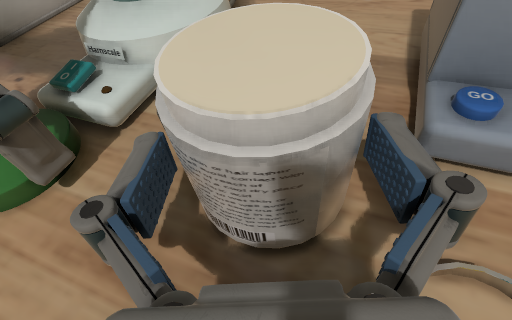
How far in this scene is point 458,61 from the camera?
0.158 meters

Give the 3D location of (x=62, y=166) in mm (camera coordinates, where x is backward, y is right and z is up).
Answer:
(-171, -121, -4)

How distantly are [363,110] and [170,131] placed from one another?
0.067 metres

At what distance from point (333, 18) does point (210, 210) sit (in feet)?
0.325

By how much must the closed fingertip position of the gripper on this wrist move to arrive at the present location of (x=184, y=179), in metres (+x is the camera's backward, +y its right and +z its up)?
(-0.043, -0.052, -0.022)

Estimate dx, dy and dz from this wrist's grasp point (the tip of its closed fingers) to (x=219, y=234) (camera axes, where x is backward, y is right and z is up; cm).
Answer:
(-1.6, -2.5, -5.0)

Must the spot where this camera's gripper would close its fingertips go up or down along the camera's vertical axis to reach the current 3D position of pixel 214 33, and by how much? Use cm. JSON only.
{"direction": "up", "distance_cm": 4.3}

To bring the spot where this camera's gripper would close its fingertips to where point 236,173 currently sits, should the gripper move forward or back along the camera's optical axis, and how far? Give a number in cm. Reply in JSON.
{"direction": "back", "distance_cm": 4.4}

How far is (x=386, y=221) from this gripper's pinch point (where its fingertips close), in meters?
0.078

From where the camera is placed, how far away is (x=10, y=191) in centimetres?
16.9

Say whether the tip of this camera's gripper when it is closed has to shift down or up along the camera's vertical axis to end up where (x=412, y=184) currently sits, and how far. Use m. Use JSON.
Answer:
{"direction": "down", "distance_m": 0.017}

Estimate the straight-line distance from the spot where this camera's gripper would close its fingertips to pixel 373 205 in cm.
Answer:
7.2

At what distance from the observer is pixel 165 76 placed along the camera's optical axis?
96 mm

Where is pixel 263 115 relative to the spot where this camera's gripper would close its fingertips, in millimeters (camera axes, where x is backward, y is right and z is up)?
(57, -3, 4)

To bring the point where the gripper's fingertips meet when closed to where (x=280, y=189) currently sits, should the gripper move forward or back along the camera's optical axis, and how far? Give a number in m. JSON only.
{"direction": "back", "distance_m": 0.038}

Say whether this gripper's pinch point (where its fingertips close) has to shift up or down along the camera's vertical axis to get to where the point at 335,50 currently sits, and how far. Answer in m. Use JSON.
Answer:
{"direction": "up", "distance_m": 0.029}

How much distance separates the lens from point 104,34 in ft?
0.720

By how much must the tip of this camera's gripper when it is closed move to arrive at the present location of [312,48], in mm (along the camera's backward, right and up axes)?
(38, 15, 31)

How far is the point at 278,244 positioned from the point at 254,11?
0.110 meters

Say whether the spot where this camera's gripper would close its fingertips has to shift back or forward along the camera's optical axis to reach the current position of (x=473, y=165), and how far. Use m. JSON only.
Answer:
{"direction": "forward", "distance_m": 0.019}
